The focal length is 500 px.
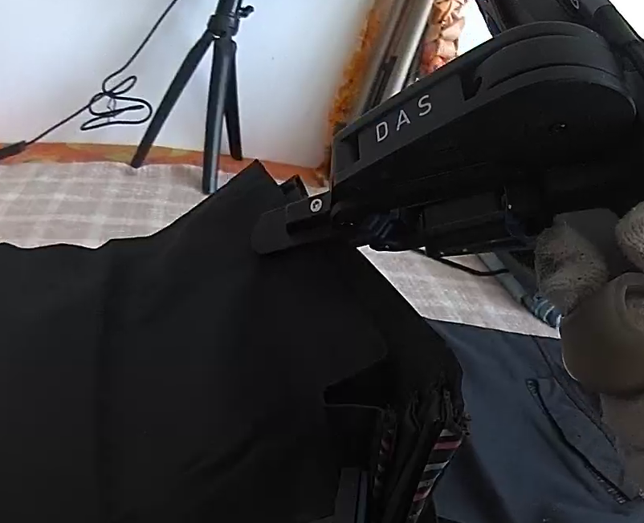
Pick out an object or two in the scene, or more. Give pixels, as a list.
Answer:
- black pants (138, 383)

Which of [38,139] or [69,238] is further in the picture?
[38,139]

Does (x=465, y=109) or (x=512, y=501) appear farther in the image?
(x=512, y=501)

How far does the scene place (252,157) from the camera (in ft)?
1.949

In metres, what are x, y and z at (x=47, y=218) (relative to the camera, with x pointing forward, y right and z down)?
(0.367, -0.229, -0.045)

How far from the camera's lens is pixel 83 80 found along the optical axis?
1.632 ft

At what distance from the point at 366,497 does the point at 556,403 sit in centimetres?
26.7

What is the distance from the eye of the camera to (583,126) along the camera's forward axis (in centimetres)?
10.1

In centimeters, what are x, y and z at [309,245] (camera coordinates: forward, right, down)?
(18.7, -0.5, -0.6)

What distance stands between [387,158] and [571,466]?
24.2cm

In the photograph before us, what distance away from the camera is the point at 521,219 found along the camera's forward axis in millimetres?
145

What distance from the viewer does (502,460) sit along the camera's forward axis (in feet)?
0.824

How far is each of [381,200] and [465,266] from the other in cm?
34.2

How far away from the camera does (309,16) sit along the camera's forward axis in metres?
0.518

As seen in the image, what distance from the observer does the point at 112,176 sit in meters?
0.455

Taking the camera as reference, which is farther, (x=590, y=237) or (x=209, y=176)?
(x=209, y=176)

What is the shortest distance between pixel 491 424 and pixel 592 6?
245 mm

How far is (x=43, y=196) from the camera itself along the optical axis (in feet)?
1.301
